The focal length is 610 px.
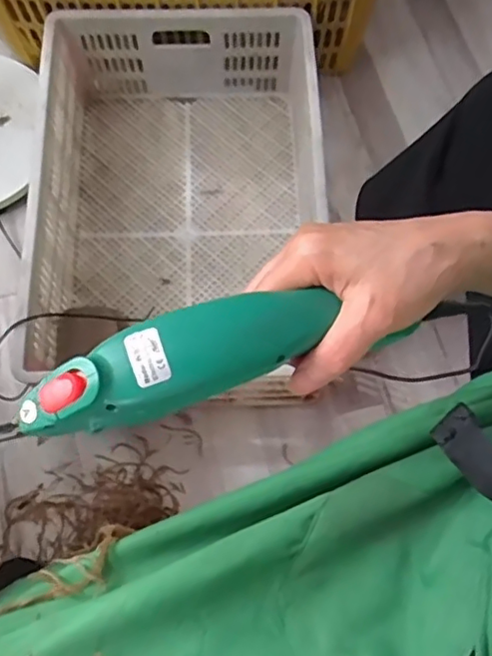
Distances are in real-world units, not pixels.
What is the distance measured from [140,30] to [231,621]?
3.116 ft

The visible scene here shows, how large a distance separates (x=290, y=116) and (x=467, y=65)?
1.222 ft

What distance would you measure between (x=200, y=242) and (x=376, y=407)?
408 millimetres

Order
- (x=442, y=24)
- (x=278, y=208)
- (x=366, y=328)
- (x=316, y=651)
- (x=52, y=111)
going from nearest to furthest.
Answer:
(x=366, y=328) < (x=316, y=651) < (x=52, y=111) < (x=278, y=208) < (x=442, y=24)

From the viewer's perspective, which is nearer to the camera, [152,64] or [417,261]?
[417,261]

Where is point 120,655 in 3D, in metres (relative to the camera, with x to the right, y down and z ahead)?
(-0.077, 0.200, 0.374)

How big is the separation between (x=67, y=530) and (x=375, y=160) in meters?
0.83

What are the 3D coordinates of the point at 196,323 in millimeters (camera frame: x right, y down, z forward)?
(-24, -2, 289)

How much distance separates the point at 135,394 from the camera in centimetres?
27.6

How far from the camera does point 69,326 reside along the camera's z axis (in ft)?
3.01

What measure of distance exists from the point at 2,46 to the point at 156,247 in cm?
54.8

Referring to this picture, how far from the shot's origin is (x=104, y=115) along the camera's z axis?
3.786ft

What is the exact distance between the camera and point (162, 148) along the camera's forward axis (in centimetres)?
113.2

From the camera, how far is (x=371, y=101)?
1.17 m

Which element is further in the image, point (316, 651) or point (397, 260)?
point (316, 651)

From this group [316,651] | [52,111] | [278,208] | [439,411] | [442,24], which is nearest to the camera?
[316,651]

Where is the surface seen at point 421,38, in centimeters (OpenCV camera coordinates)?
(34.6, -57.1, 120.4)

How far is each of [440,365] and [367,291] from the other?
74.1 centimetres

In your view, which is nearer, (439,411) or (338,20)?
(439,411)

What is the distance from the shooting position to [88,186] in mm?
1107

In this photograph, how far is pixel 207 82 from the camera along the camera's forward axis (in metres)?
1.14

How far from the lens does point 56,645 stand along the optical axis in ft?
1.20

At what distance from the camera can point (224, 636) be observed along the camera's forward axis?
387mm
